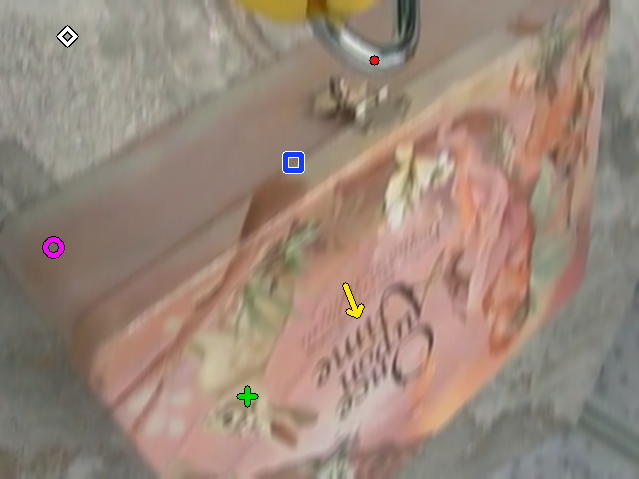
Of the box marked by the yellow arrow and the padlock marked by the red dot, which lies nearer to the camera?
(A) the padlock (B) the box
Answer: (A)
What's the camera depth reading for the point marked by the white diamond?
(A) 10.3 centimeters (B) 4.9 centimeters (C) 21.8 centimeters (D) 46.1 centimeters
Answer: (C)
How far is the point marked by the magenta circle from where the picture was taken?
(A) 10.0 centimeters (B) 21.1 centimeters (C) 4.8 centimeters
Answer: (B)
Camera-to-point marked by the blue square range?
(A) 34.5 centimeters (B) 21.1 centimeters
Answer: (B)
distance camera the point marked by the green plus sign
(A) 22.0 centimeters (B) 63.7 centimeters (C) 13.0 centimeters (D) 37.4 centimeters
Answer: (A)
